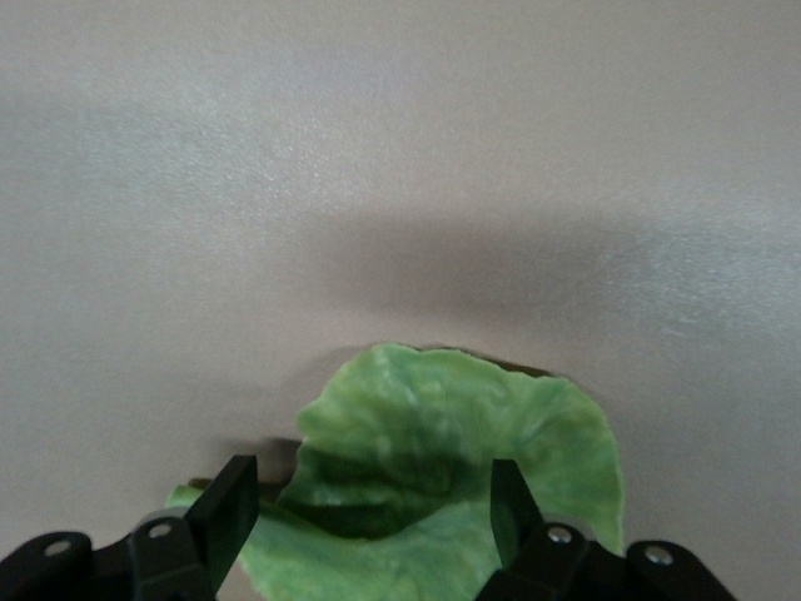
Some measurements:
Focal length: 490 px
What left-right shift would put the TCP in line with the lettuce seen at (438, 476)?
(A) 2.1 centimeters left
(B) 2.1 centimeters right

(B)

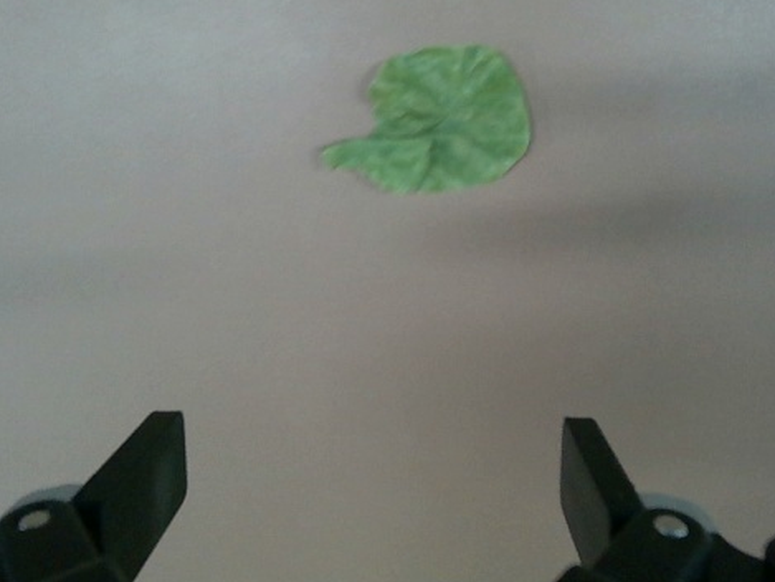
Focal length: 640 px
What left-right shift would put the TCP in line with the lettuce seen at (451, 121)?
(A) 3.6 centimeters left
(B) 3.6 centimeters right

(B)

